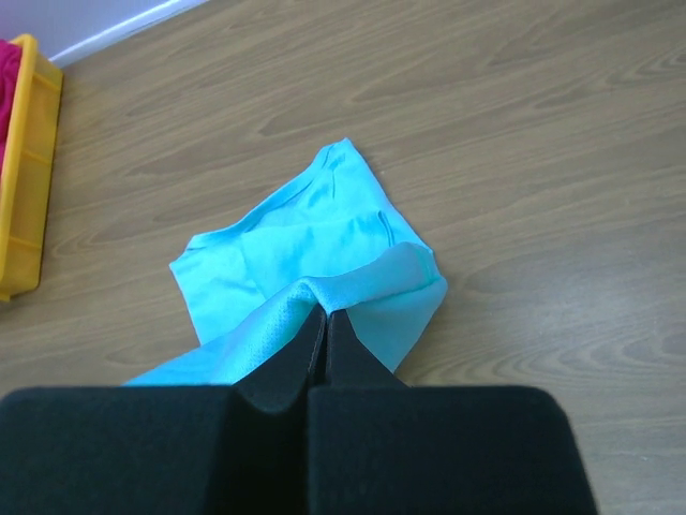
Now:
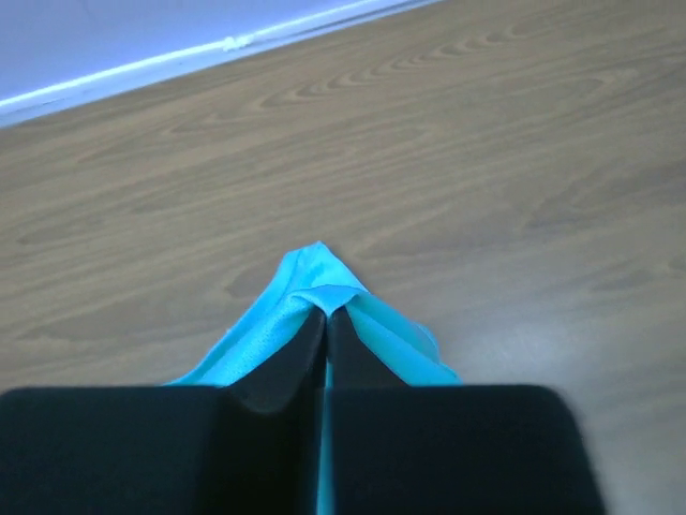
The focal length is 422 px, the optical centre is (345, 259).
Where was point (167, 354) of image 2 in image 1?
[217, 177]
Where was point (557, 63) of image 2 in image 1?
out of view
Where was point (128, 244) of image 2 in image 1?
[196, 108]
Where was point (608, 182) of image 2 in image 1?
[565, 23]
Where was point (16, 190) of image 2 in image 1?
[127, 81]
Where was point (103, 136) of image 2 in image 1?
[184, 38]
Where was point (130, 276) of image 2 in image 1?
[196, 129]
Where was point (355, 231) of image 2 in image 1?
[354, 82]
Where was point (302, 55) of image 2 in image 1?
out of view
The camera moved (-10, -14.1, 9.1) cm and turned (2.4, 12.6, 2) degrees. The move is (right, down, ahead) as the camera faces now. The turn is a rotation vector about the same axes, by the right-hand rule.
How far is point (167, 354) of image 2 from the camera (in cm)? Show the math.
Match in image 1: (217, 177)
Lens distortion: small
With the camera's turn undone = (217, 177) rotated by (-2.4, -12.6, -2) degrees = (105, 195)
Disparity in y = 195 - 354 = -159 px
Pixels from centre = 195 - 259 = -64 px
Depth = (focal length * move down - pixels from centre * move ahead) / disparity = (422 * (-14.1) - (-64) * 9.1) / (-159) = (-5950.2 - (-582.4)) / (-159) = -5367.8 / (-159) = 33.8 cm
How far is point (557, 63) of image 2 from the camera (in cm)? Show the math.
Match in image 1: out of view, so can't triangulate
Depth by eye ~ 36.3 cm
